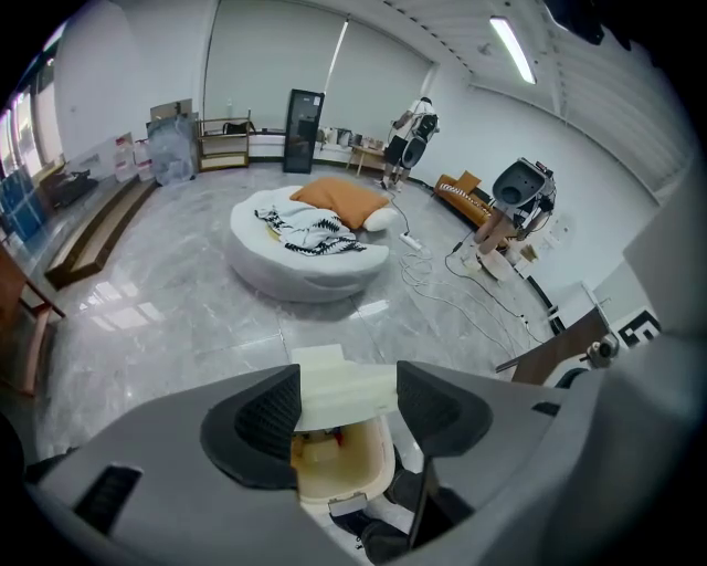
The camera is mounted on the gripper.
point (454, 181) behind the round white bed at (298, 276) (depth) ... 2.14 meters
depth at point (239, 253) ... 0.67 meters
real distance the round white bed at (298, 276) to point (454, 181) ... 3.78 meters
